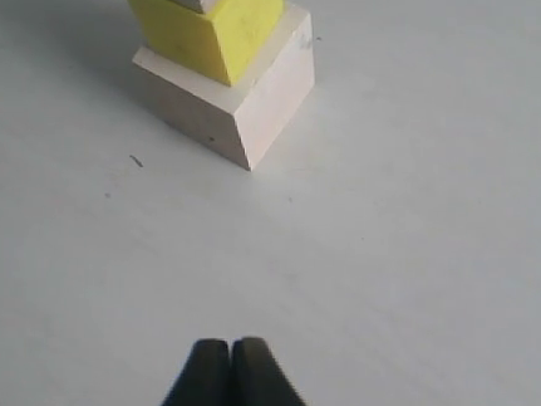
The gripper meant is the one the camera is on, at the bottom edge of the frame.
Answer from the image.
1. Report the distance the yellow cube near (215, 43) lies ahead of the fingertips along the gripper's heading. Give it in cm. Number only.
23.1
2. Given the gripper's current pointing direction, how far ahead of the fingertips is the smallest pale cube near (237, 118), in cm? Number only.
25.6
